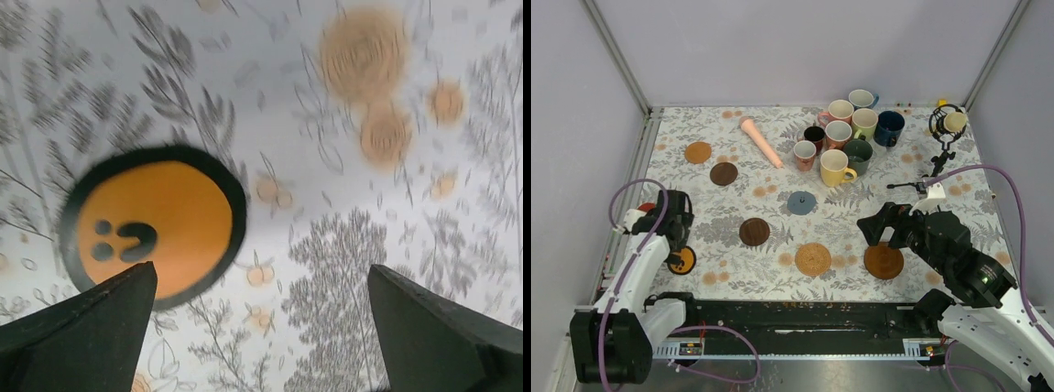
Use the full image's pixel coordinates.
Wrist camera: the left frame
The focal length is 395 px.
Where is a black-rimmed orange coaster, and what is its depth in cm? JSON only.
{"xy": [156, 224], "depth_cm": 18.8}
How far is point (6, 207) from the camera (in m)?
0.17
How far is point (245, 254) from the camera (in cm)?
20.7
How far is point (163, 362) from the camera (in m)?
0.22
